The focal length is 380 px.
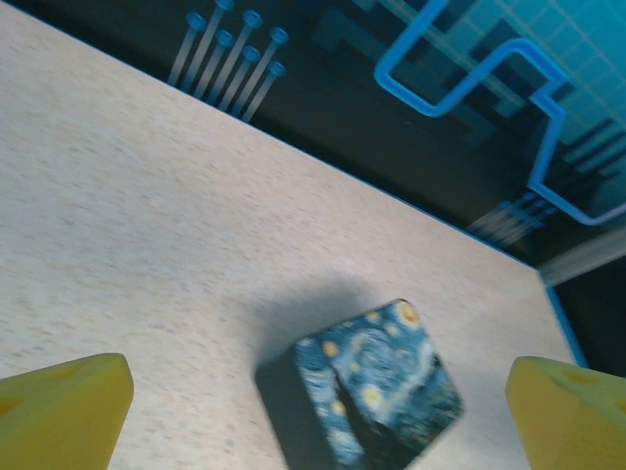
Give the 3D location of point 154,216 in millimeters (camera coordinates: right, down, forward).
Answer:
(-160, -19, 385)

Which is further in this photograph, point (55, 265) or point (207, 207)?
point (207, 207)

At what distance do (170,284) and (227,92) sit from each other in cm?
30.3

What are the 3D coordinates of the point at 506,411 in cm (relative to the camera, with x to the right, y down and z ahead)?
(27.7, 25.3, 54.1)

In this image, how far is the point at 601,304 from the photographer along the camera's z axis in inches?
31.55

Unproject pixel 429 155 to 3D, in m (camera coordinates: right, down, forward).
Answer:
(0.193, -0.132, 0.633)

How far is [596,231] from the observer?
31.55 inches

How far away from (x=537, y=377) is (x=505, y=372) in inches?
23.53

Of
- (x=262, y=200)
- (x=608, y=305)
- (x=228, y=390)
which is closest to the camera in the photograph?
(x=228, y=390)

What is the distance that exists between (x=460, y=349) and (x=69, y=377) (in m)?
0.566

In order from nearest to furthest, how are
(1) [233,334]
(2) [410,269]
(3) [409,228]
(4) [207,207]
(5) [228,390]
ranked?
(5) [228,390] < (1) [233,334] < (4) [207,207] < (2) [410,269] < (3) [409,228]

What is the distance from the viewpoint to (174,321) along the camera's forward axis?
1.118ft

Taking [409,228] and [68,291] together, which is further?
[409,228]

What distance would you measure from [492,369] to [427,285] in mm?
158

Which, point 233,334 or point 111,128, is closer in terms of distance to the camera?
point 233,334

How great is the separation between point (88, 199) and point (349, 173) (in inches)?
16.42

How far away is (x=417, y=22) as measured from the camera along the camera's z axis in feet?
1.522

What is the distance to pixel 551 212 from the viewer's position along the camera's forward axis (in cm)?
75.2

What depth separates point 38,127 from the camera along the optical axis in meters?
0.364

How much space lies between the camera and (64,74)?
0.412m

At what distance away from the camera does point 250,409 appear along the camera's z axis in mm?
338

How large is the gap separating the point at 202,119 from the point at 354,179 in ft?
0.853

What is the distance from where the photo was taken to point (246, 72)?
0.511m
